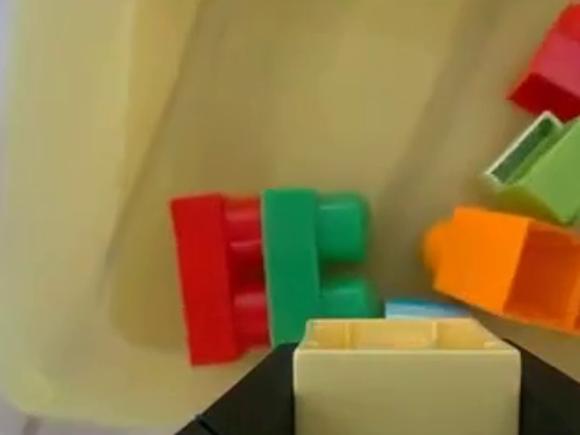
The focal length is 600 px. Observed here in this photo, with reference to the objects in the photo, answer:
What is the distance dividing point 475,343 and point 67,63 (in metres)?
0.231

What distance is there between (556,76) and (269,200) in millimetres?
113

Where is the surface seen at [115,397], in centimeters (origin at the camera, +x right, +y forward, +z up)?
(-7.6, 26.5, -7.9)

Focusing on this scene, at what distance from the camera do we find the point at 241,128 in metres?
0.259

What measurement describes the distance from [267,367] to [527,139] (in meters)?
0.171

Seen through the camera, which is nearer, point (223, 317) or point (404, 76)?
point (223, 317)

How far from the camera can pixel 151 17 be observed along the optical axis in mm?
265

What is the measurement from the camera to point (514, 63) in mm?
243

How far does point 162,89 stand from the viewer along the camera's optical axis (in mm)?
264

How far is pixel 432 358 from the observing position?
0.081 m

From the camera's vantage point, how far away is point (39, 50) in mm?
272

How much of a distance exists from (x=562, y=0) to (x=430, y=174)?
0.088 meters

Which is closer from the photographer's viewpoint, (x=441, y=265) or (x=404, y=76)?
(x=441, y=265)

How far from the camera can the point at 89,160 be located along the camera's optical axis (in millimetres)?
268

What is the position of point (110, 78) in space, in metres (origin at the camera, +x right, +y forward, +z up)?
(-0.076, 0.267, 0.059)

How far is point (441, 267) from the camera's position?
21.7cm

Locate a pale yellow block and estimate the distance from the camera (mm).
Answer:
[408, 402], 81 mm

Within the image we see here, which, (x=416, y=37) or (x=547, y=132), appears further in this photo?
(x=416, y=37)
